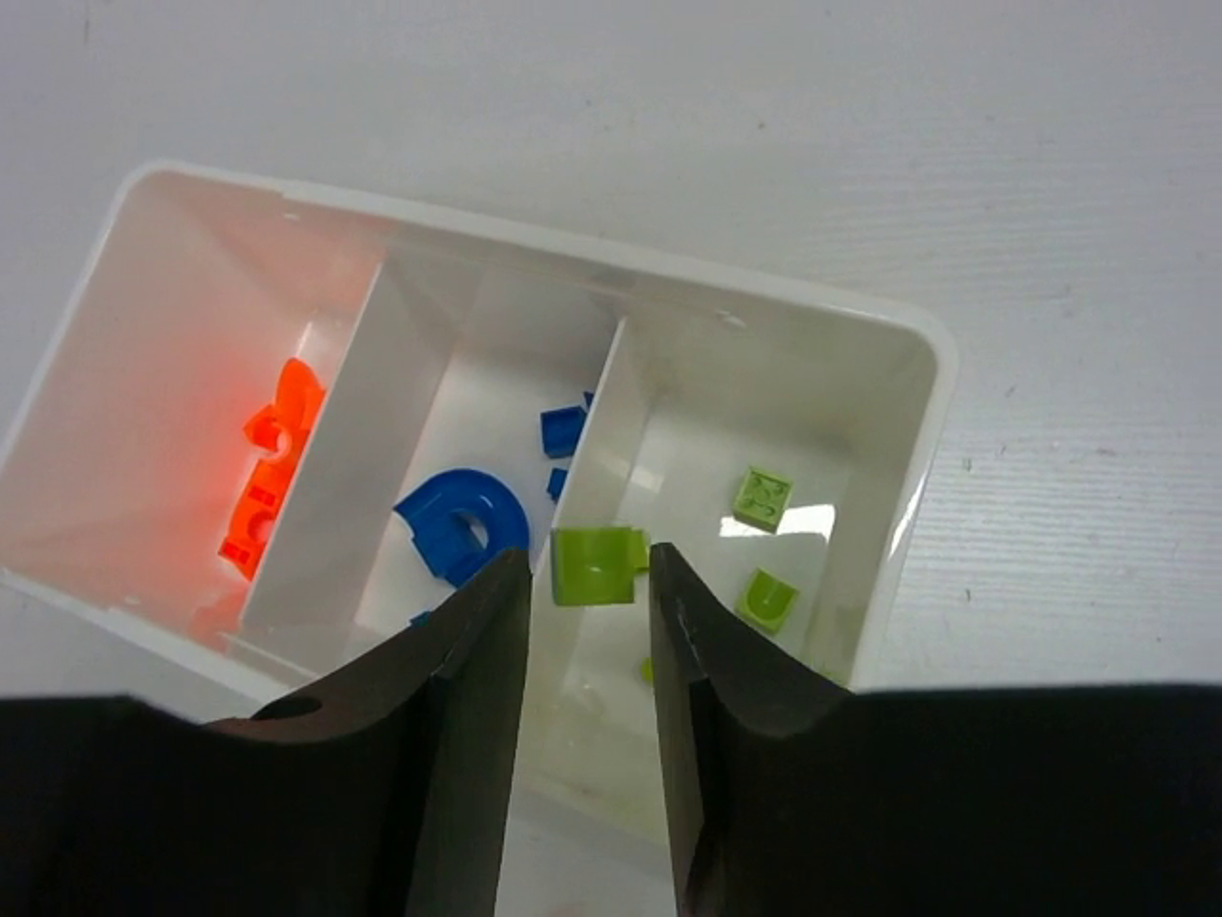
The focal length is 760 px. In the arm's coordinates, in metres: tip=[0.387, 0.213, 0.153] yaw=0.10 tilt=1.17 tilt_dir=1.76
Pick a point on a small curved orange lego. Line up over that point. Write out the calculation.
Small curved orange lego: pixel (260, 497)
Where the gripper would land: (604, 570)
Error right in the picture: about -0.163 m
Error up in the picture: about 0.050 m
Picture right, in the arm's axes = (cos(yaw), sin(yaw)) = (cos(0.10), sin(0.10)) = (0.995, 0.100)
Picture up, in the arm's axes = (-sin(yaw), cos(yaw)) = (-0.100, 0.995)
Move = error right * picture right + error up * picture up = -0.163 * (0.995, 0.100) + 0.050 * (-0.100, 0.995) = (-0.167, 0.033) m
Goal = tip + move = (0.387, 0.213) + (-0.167, 0.033) = (0.220, 0.246) m
Distance to move = sqrt((-0.167)^2 + 0.033^2) = 0.170 m
Lined up already (within 0.02 m)? 0.170 >= 0.02, so no
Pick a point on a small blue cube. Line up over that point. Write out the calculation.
Small blue cube: pixel (562, 425)
Where the gripper would land: (604, 570)
Error right in the picture: about -0.039 m
Error up in the picture: about 0.069 m
Picture right, in the arm's axes = (cos(yaw), sin(yaw)) = (cos(0.10), sin(0.10)) = (0.995, 0.100)
Picture up, in the arm's axes = (-sin(yaw), cos(yaw)) = (-0.100, 0.995)
Move = error right * picture right + error up * picture up = -0.039 * (0.995, 0.100) + 0.069 * (-0.100, 0.995) = (-0.046, 0.065) m
Goal = tip + move = (0.387, 0.213) + (-0.046, 0.065) = (0.341, 0.278) m
Distance to move = sqrt((-0.046)^2 + 0.065^2) = 0.080 m
Lined up already (within 0.02 m)? 0.080 >= 0.02, so no
